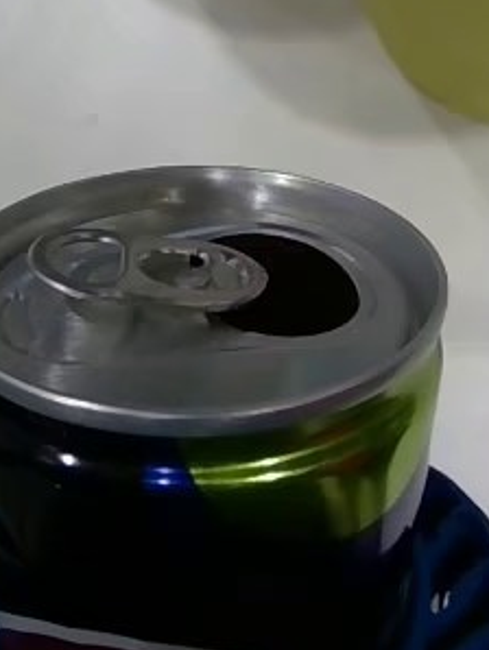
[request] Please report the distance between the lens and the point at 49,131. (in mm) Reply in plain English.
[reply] The z-distance from the camera to the point at 49,131 is 424mm.
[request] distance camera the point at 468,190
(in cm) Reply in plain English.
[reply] From the viewpoint of this photo, the point at 468,190 is 39.0cm away.
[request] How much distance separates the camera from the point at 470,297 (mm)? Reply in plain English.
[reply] From the lens, the point at 470,297 is about 388mm away.
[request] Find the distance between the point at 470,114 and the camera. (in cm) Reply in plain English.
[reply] In camera coordinates, the point at 470,114 has a depth of 38.7cm.
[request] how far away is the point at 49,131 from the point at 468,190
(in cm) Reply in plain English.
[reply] The direct distance between the point at 468,190 and the point at 49,131 works out to 20.7cm.
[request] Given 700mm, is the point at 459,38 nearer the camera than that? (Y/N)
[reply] Y
